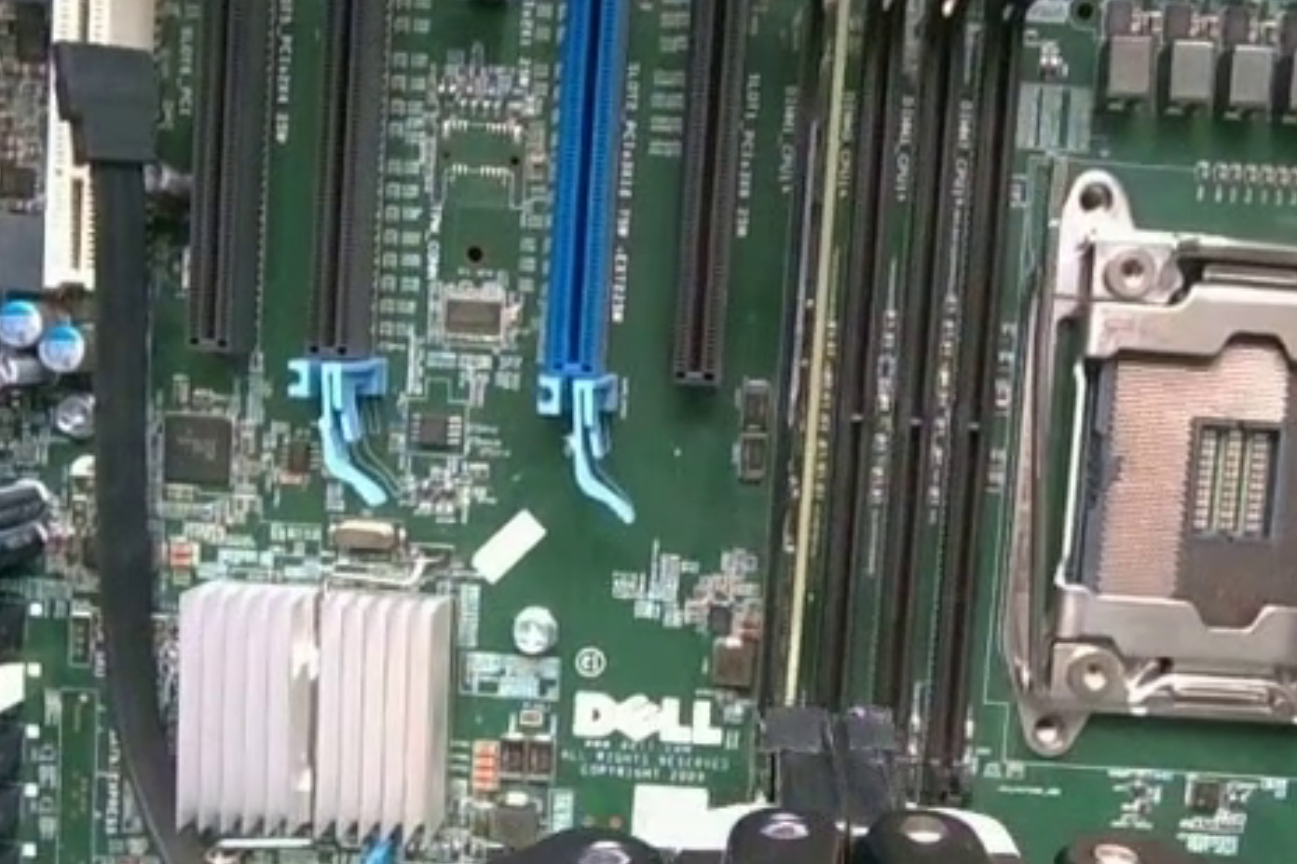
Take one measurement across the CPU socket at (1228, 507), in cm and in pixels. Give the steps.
True size ≈ 8.3 cm
Opposite edges: (1215, 717), (1246, 246)
Size in pixels = √((1246 - 1215)² + (717 - 246)²) = 472 px
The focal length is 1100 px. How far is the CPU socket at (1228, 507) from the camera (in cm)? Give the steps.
Distance from the camera = focal length · true size / size in pixels = 1100 · 8.3 / 472 = 19.3 cm
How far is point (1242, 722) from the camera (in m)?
0.20
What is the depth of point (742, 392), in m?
0.20
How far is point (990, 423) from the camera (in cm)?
19.1
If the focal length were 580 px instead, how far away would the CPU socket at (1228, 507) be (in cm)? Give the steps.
Distance from the camera = focal length · true size / size in pixels = 580 · 8.3 / 472 = 10.2 cm
